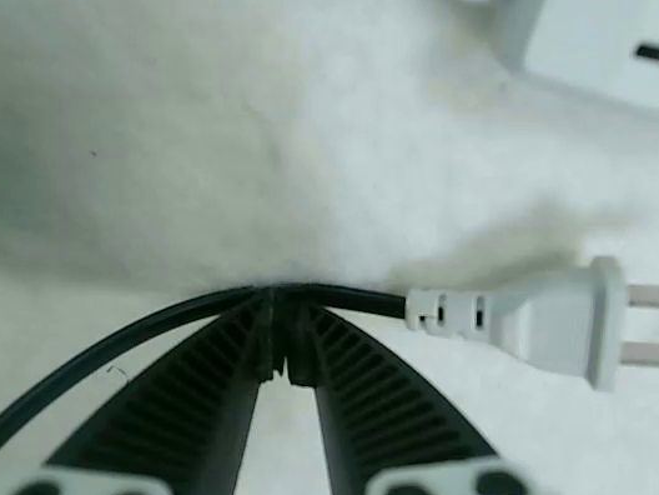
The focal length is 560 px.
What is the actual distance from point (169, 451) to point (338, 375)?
33 millimetres

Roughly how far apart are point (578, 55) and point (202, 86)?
0.074 metres

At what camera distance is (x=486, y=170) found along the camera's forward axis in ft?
0.430

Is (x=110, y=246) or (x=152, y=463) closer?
(x=152, y=463)

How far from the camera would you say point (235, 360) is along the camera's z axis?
0.109 m

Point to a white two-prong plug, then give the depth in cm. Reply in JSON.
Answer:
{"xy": [547, 319], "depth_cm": 12.7}

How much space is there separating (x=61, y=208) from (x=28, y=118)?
0.89 inches

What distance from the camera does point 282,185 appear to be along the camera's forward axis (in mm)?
133

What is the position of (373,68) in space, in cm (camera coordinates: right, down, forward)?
(0.9, -3.8, 11.9)

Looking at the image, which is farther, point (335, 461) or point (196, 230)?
point (196, 230)

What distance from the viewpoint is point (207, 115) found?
12.4cm

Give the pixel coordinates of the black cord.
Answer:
[95, 364]

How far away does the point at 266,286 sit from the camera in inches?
5.73

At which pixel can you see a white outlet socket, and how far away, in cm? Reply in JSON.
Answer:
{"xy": [608, 14], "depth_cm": 9.5}

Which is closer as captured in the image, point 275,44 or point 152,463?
point 152,463

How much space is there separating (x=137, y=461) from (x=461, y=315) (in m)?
0.080

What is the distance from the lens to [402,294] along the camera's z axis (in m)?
0.149

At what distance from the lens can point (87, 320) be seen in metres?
0.151

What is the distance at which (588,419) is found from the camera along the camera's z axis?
16.7 cm

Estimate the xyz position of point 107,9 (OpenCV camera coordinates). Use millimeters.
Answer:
(-44, -48, 112)
